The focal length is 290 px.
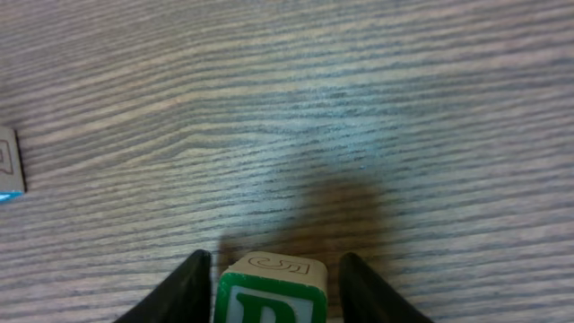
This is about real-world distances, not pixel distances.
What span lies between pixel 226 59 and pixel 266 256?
0.079 meters

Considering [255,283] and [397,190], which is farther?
[397,190]

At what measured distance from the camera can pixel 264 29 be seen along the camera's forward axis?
120 millimetres

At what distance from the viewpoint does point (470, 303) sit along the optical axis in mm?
97

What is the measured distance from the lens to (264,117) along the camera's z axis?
0.378 ft

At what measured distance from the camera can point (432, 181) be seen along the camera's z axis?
0.339 feet

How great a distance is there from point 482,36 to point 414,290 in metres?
0.096

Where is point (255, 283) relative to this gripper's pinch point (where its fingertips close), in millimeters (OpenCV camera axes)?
(-7, -3, -19)

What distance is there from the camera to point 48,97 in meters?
0.131

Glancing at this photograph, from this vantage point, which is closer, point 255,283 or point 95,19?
point 255,283

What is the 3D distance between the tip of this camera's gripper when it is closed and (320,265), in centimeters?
1.4

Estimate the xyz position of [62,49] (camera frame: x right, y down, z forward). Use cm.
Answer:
(-10.2, -5.1, 13.3)

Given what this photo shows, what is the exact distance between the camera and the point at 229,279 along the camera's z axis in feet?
0.252

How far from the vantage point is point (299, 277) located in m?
0.080

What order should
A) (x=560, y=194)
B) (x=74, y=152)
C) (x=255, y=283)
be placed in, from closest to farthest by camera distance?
(x=255, y=283), (x=560, y=194), (x=74, y=152)

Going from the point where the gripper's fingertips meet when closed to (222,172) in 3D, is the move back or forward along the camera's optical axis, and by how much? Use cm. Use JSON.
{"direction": "forward", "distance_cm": 2.0}

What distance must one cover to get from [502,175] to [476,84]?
0.034 metres

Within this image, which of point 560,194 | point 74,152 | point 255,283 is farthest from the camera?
point 74,152

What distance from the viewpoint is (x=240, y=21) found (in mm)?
122

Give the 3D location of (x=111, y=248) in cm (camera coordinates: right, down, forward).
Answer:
(-7.0, 3.6, 11.8)

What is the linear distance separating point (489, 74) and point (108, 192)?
15.6cm

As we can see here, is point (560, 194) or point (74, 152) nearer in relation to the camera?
point (560, 194)

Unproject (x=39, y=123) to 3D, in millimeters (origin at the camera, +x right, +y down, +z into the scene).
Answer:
(-110, -17, 130)

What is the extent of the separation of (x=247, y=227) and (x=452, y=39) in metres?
0.105

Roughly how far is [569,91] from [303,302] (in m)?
0.115

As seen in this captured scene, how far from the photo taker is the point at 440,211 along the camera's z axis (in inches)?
4.01

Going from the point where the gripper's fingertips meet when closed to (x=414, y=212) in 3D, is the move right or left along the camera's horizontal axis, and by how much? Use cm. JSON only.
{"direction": "right", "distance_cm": 4.7}
